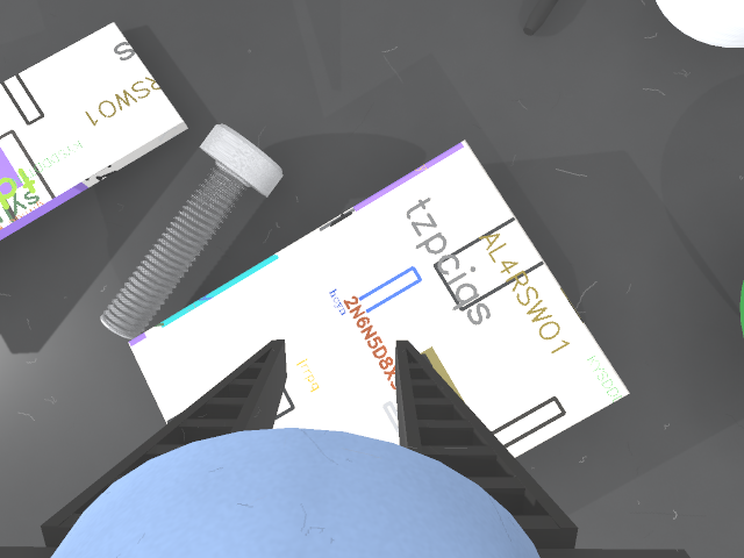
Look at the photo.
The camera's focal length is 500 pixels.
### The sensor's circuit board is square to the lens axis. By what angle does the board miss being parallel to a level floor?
10 degrees.

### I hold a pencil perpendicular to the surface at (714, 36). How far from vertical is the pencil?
90 degrees.

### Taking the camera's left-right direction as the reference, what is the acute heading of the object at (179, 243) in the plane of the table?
54 degrees.

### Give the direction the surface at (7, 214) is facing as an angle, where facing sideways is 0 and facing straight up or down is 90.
79 degrees.

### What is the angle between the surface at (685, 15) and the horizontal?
90 degrees.

